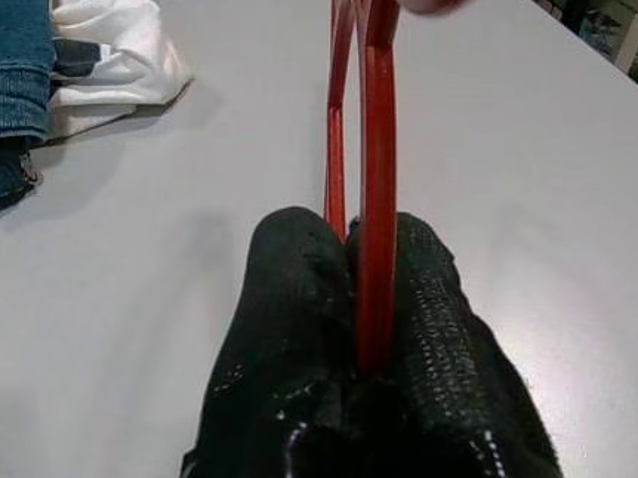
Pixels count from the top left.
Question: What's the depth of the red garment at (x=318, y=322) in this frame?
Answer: not in view

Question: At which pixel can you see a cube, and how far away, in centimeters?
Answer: not in this picture

Question: Find a red bar and give the pixel.
Answer: (x=378, y=138)

Question: Need to know the nearer one: the spot at pixel (x=458, y=139) or the spot at pixel (x=567, y=452).
Answer: the spot at pixel (x=567, y=452)

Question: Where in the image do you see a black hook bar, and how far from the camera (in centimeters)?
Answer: no black hook bar visible

